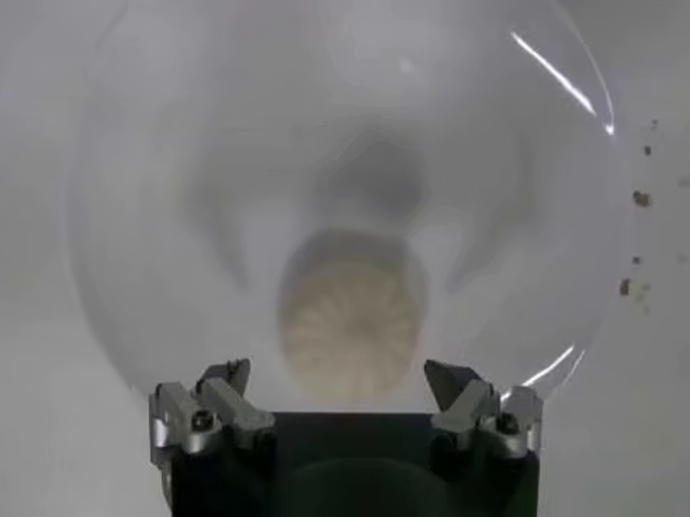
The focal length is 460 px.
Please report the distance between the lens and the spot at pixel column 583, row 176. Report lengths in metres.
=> Approximately 0.278 meters.
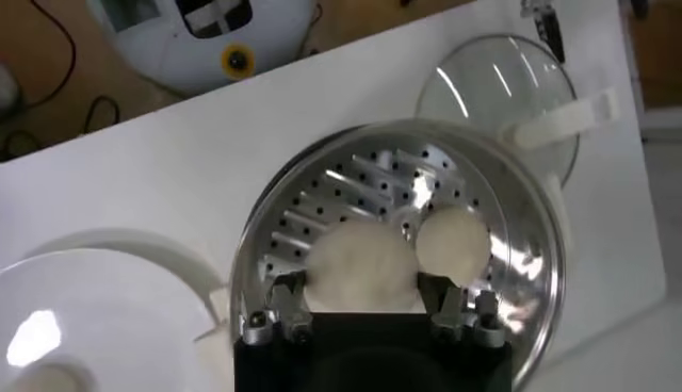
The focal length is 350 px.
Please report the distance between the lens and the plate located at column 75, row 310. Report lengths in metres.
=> Approximately 0.429 meters.
